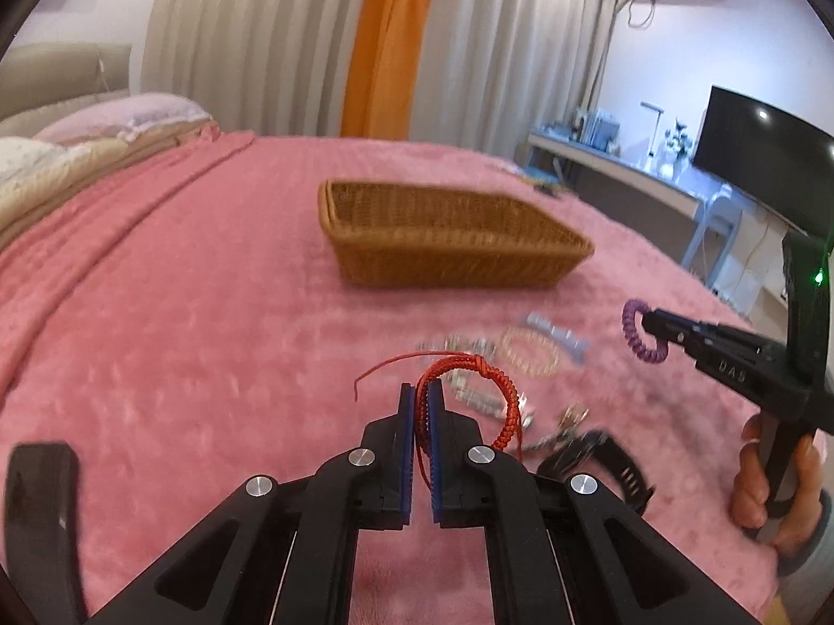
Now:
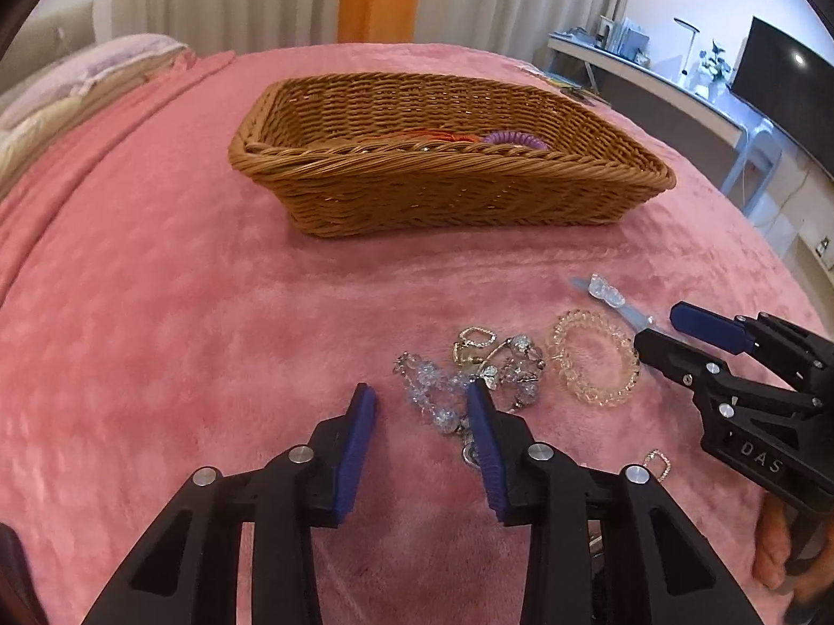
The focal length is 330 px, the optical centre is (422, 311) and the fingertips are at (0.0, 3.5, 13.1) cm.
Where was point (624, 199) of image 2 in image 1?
[555, 267]
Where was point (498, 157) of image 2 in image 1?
[470, 243]
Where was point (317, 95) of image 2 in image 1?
[352, 196]
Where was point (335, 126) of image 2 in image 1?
[363, 218]
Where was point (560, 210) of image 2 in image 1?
[512, 275]
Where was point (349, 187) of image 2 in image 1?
[386, 257]
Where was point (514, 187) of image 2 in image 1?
[482, 262]
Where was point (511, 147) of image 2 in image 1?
[482, 237]
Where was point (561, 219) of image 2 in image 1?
[514, 283]
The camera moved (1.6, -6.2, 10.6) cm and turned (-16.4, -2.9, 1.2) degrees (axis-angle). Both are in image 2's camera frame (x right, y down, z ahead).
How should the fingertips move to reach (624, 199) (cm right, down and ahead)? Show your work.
In image 1: (555, 267)
Lens distortion: too large to triangulate
Depth by eye ≈ 18.5 cm
Right of the camera ≈ 13.8 cm
Down from the camera ≈ -7.7 cm
From the fingertips = (right, down, depth) - fingertips = (13.8, -7.7, 18.5) - (0.0, 3.5, 13.1) = (13.8, -11.2, 5.4) cm
Between the fingers? no
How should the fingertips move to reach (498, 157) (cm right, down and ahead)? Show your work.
In image 1: (470, 243)
Lens distortion: too large to triangulate
Depth by eye ≈ 13.1 cm
Right of the camera ≈ 3.4 cm
Down from the camera ≈ -6.8 cm
From the fingertips = (right, down, depth) - fingertips = (3.4, -6.8, 13.1) - (0.0, 3.5, 13.1) = (3.4, -10.3, 0.0) cm
Between the fingers? no
